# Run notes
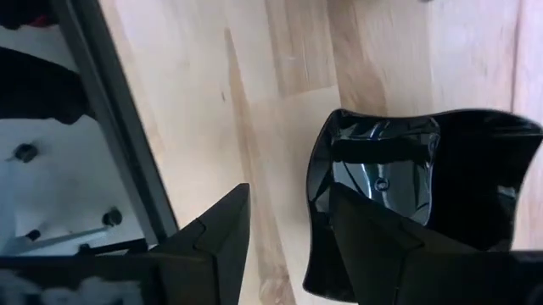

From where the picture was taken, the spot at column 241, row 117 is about 0.13 meters away.
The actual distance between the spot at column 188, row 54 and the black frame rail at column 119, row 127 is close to 0.05 meters.
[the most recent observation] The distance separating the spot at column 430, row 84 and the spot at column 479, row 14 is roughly 0.03 meters.
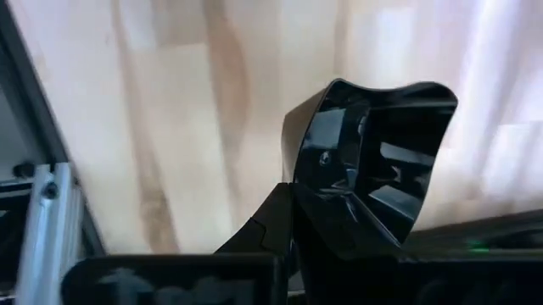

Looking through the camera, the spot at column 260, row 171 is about 0.20 meters away.
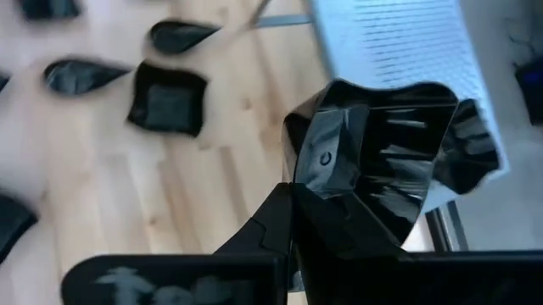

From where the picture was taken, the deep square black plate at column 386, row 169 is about 0.14 meters away.
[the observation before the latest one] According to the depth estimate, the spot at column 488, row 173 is 0.23 meters from the camera.
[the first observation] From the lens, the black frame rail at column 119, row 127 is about 0.13 meters away.
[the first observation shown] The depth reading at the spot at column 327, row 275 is 0.12 meters.
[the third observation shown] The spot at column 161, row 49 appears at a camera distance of 0.37 meters.
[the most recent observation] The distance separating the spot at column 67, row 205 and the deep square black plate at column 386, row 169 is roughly 0.34 meters.
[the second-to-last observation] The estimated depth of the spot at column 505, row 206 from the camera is 0.25 meters.
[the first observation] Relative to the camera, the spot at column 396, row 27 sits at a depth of 0.12 meters.
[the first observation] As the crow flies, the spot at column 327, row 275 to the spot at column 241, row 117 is 0.08 meters.
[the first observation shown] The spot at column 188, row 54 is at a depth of 0.12 meters.
